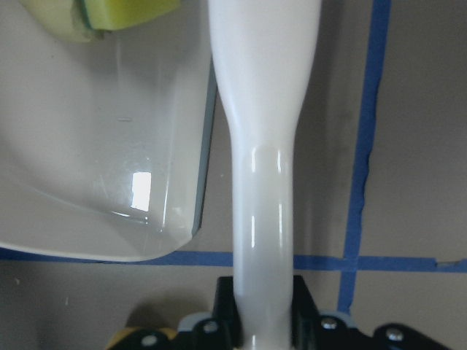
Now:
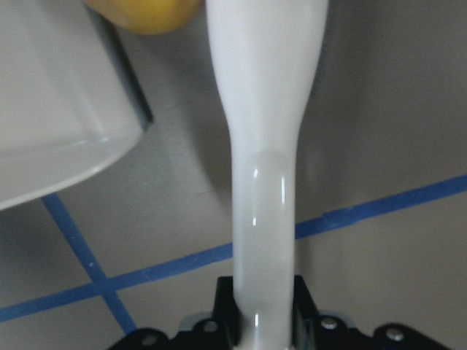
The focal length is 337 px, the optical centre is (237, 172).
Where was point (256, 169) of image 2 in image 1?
moved
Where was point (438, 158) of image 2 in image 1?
out of view
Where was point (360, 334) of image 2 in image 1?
on the gripper
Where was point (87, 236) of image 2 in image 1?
out of view
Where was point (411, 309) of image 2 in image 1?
out of view
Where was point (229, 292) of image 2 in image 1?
on the gripper
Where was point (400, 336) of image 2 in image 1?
on the gripper
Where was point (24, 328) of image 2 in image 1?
out of view
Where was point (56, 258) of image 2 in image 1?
out of view
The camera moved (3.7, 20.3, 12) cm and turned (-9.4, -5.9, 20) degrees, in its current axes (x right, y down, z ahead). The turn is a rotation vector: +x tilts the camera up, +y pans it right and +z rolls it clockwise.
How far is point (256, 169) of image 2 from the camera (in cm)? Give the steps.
In image 1: it moved, so can't triangulate
Depth by eye ≈ 11.8 cm
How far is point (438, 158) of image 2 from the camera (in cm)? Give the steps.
In image 1: out of view, so can't triangulate
Depth by eye ≈ 17.3 cm
